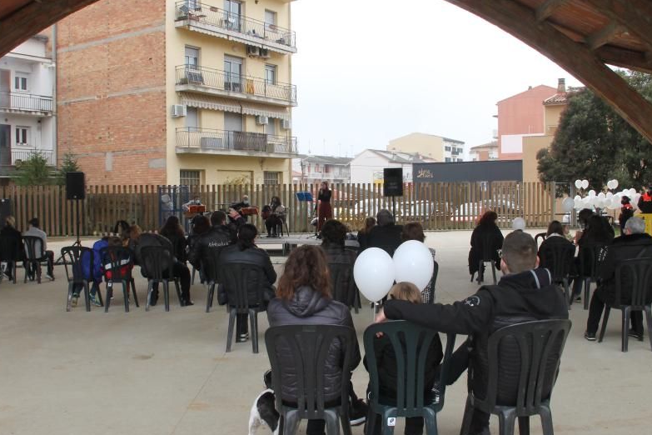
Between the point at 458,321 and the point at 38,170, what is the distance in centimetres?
3044

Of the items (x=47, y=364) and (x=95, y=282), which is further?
(x=95, y=282)

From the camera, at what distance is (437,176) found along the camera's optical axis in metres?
48.7

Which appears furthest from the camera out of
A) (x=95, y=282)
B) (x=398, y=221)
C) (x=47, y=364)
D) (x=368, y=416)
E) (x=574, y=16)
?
(x=398, y=221)

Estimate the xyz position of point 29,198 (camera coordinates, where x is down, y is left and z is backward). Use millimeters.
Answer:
(-626, 9905, -23698)

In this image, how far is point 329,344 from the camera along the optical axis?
3411mm

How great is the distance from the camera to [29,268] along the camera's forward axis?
11.9m

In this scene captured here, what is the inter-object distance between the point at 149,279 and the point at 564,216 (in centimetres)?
2059

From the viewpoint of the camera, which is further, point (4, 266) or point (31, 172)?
point (31, 172)

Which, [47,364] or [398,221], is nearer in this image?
[47,364]

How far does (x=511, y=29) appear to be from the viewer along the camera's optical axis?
11.1 metres

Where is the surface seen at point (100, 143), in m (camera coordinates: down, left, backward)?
(-3.59, 11.00, -34.65)

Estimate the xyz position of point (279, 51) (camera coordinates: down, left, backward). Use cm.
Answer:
(-865, 243, -3724)

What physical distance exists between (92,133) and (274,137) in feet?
30.5

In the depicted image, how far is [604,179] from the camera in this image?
26066mm

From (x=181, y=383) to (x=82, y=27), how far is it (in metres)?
32.9

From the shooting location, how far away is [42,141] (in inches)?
1413

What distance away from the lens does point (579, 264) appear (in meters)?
8.78

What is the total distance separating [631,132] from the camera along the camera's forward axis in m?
25.6

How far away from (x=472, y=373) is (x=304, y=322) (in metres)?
0.89

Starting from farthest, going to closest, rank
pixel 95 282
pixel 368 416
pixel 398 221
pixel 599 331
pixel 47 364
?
pixel 398 221
pixel 95 282
pixel 599 331
pixel 47 364
pixel 368 416

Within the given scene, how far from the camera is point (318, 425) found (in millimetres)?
3810

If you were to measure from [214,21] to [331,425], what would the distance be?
1281 inches
